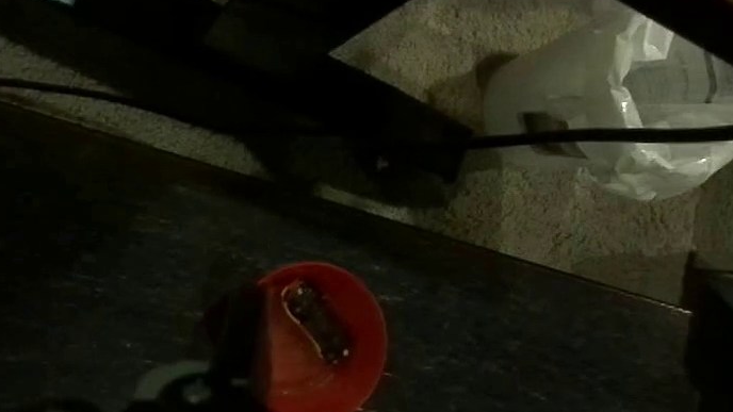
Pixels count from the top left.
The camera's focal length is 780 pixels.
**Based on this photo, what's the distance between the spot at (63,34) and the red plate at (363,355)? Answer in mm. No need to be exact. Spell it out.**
six hundred three millimetres

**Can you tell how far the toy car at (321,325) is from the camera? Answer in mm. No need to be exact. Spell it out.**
five hundred ninety-four millimetres

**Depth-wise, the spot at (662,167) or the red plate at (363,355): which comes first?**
the red plate at (363,355)

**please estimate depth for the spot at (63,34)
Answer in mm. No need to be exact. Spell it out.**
nine hundred forty-four millimetres

